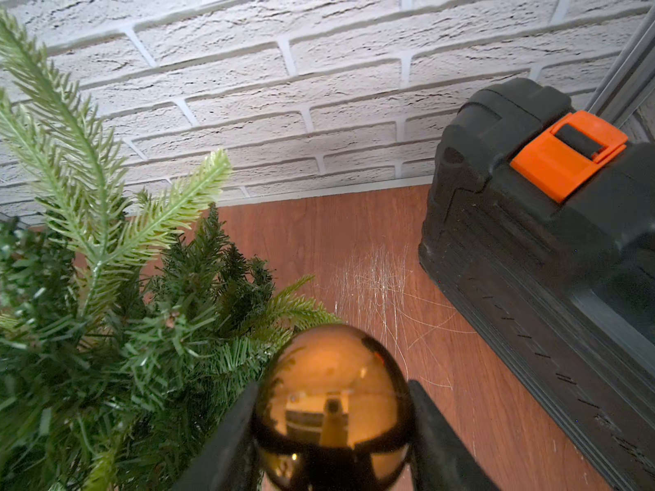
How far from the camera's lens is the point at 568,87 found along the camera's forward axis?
1.120 feet

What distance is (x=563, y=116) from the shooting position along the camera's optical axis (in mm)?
166

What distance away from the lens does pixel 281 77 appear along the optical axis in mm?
352

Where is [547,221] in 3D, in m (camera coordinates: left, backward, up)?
(-0.126, -0.154, 0.013)

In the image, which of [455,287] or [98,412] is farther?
[455,287]

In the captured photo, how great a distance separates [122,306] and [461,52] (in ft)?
1.303

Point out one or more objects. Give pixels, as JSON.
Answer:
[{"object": "bronze ornament", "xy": [330, 374]}]

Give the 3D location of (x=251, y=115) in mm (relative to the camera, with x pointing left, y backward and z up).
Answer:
(111, -405, 178)

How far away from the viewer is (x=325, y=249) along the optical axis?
18.79 inches

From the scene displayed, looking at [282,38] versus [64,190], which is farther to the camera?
[282,38]

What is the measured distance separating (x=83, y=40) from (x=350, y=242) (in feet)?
1.347

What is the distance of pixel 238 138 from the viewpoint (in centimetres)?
44.2

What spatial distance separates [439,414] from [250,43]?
37.6cm

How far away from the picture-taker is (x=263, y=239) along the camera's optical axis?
51.2 cm

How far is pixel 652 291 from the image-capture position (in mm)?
154

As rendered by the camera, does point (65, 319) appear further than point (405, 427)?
Yes

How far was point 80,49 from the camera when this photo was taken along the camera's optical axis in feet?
1.074

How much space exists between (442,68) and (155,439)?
43.3cm
